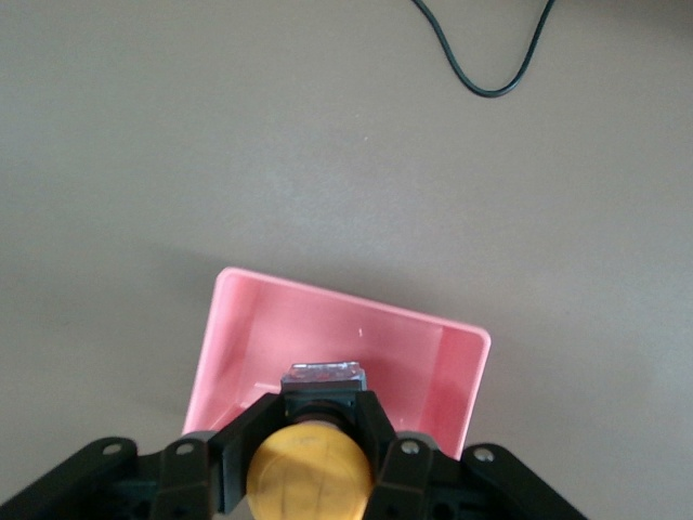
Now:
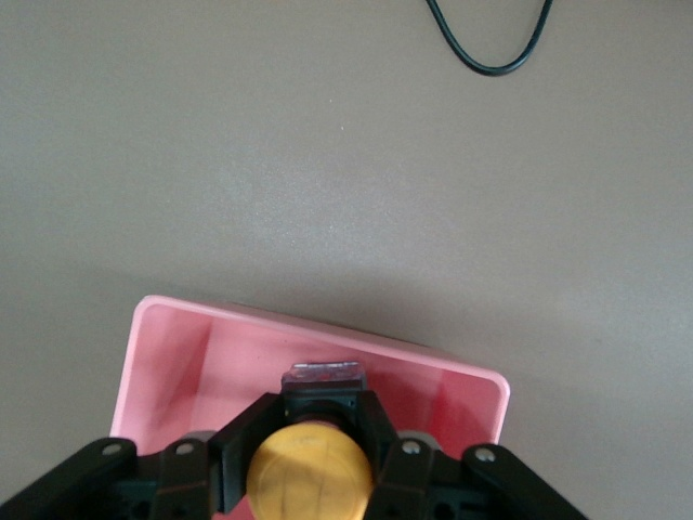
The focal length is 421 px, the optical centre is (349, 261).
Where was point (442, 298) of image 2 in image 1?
[443, 276]
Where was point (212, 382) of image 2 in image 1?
[259, 340]
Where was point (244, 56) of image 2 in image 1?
[287, 78]
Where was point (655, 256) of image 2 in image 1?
[615, 246]
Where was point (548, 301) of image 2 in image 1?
[528, 281]
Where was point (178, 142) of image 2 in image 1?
[233, 147]
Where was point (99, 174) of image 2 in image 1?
[169, 172]
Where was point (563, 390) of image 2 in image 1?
[537, 351]
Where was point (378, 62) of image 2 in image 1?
[396, 84]
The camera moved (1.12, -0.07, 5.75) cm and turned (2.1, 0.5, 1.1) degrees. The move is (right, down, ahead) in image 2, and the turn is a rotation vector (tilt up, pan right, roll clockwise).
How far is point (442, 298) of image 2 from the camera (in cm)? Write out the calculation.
Same point in image 1: (443, 276)
Lens distortion: small
Corrected for the turn = (443, 276) rotated by (-2.1, -0.5, -1.1) degrees = (440, 290)
Disparity in y = 290 - 298 = -8 px, too small to triangulate
Depth by eye ≈ 22.7 cm
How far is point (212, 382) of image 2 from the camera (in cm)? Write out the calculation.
Same point in image 1: (259, 340)
Lens distortion: small
Corrected for the turn = (259, 340) rotated by (-2.1, -0.5, -1.1) degrees = (256, 358)
Disparity in x = 256 - 212 = 44 px
Pixels from centre = 256 - 349 = -93 px
Depth = (focal length · move right - pixels from centre · move ahead) / disparity = (421 · 1.12 - (-93) · 5.75) / 44 = (471.52 - (-534.75)) / 44 = 1006.27 / 44 = 22.9 cm
